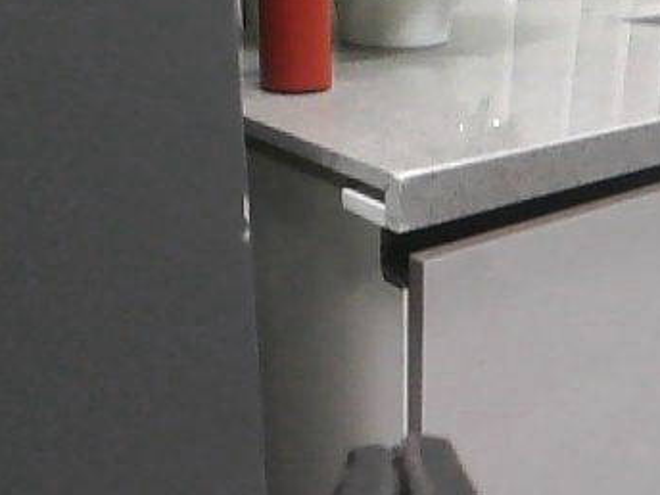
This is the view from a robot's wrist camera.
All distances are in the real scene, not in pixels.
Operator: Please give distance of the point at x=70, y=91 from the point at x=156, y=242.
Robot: roughly 8.6 centimetres
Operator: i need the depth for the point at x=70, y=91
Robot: roughly 42.9 centimetres
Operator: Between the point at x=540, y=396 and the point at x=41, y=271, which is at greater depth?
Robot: the point at x=540, y=396
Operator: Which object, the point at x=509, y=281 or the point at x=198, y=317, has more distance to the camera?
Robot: the point at x=509, y=281
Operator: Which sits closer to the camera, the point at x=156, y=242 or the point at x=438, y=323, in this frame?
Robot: the point at x=156, y=242
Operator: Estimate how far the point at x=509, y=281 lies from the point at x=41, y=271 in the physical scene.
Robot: roughly 38.9 centimetres
